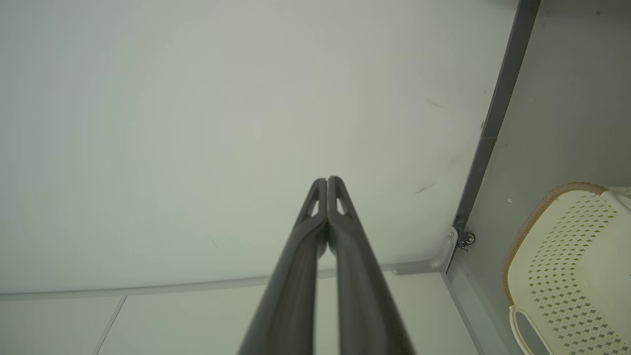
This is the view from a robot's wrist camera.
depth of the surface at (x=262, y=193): 66.0 centimeters
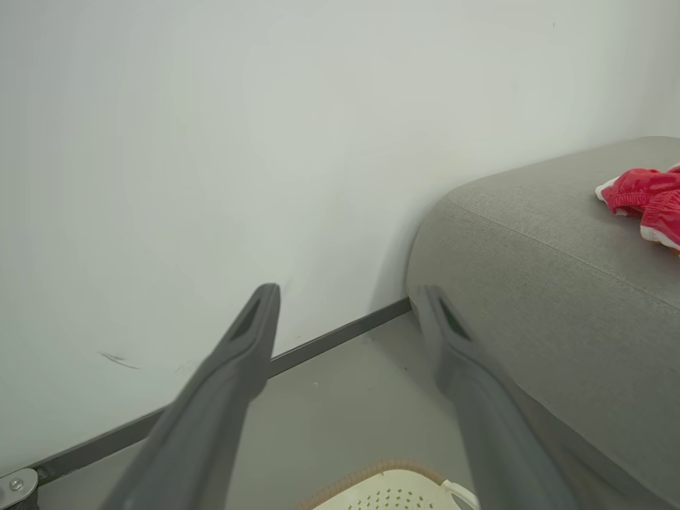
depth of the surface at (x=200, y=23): 34.7 centimeters
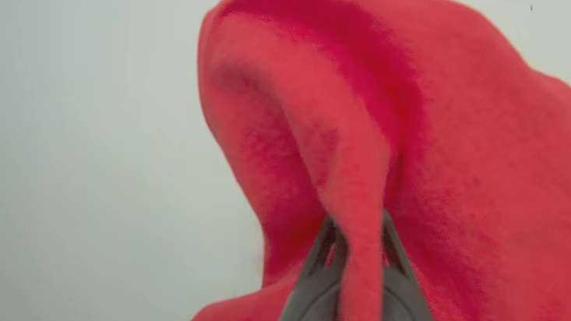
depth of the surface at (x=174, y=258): 68.1 centimeters
